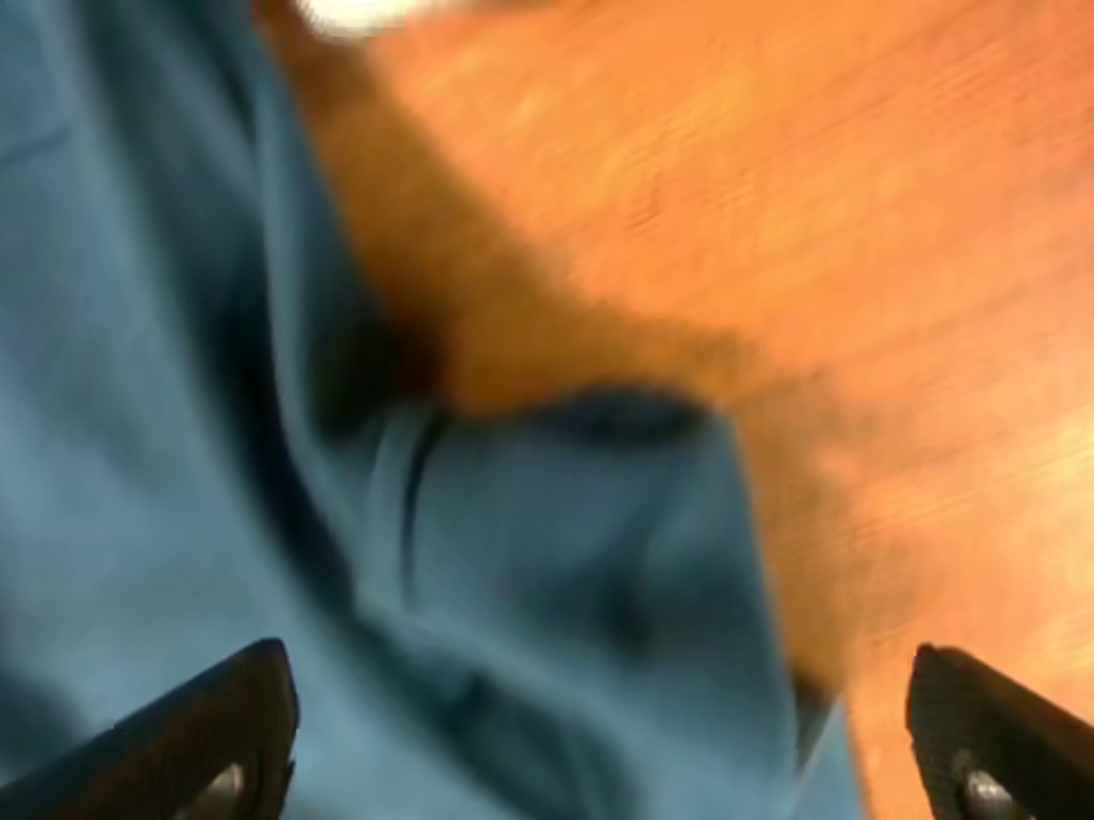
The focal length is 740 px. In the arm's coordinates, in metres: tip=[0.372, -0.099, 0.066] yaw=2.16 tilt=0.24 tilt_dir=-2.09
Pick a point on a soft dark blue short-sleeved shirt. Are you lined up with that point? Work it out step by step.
Soft dark blue short-sleeved shirt: at (101, 342)
Where the gripper would land: (651, 503)
Gap right in the image ≈ -0.135 m
Gap up in the image ≈ 0.030 m
Image right, in the arm's axes = (cos(yaw), sin(yaw)) = (cos(2.16), sin(2.16)) = (-0.556, 0.831)
Image up, in the arm's axes = (-sin(yaw), cos(yaw)) = (-0.831, -0.556)
Move = gap right × image right + gap up × image up = -0.135 × (-0.556, 0.831) + 0.030 × (-0.831, -0.556) = (0.050, -0.129) m
Goal = tip + move = (0.372, -0.099) + (0.050, -0.129) = (0.422, -0.228) m
Length of the move = √(0.050² + (-0.129)²) = 0.138 m
Lined up (within 0.02 m)? 0.138 ≥ 0.02, so no
